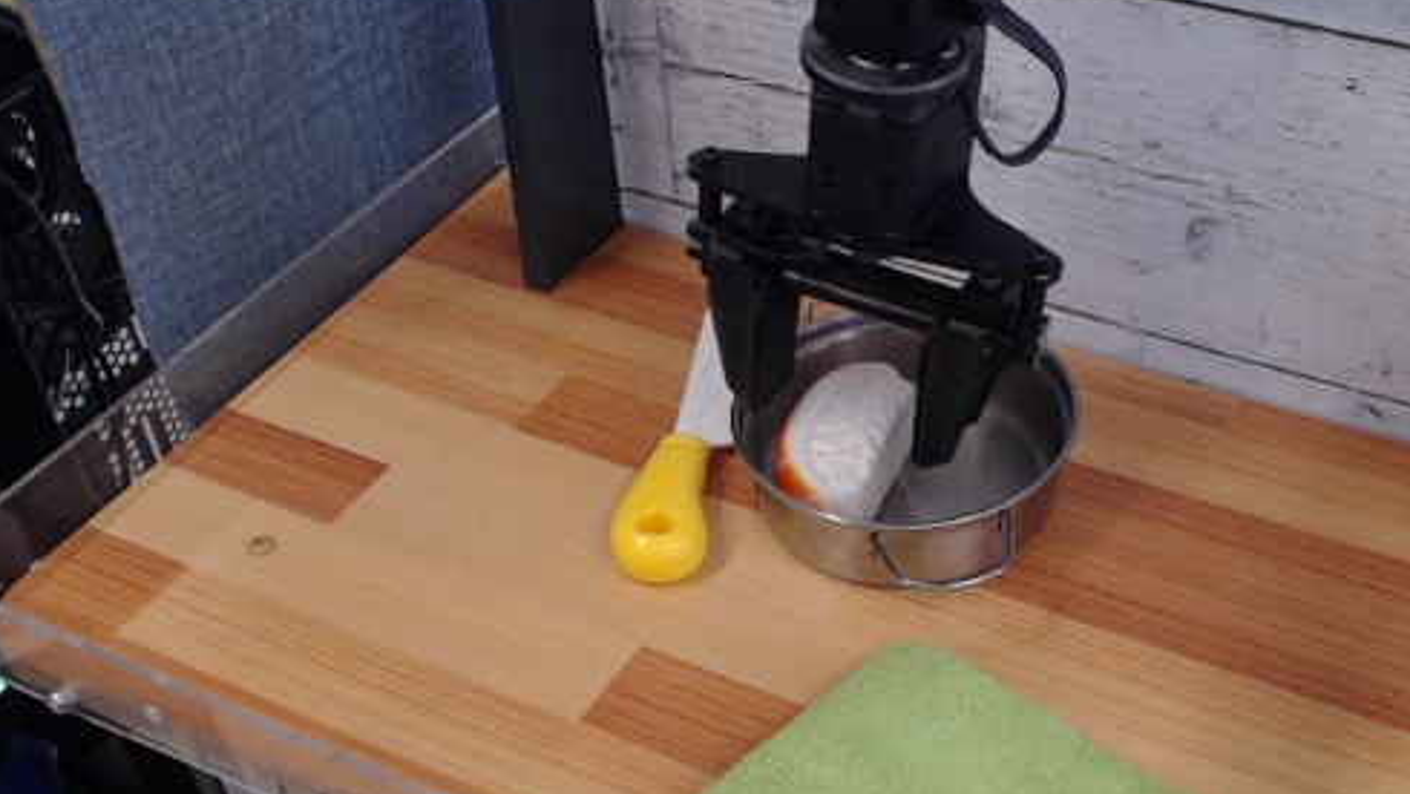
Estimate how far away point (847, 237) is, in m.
0.437
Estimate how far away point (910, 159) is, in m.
0.418
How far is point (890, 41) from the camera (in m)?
0.399
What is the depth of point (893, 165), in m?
0.420
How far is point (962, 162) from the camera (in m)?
0.456
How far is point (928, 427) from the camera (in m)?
0.466
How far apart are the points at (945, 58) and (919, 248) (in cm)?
4.7
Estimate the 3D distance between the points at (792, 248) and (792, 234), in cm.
0.7
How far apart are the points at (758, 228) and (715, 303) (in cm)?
2.4
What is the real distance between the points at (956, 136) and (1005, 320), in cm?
4.8
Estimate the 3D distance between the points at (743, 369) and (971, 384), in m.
0.069
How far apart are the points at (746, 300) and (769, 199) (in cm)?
2.9
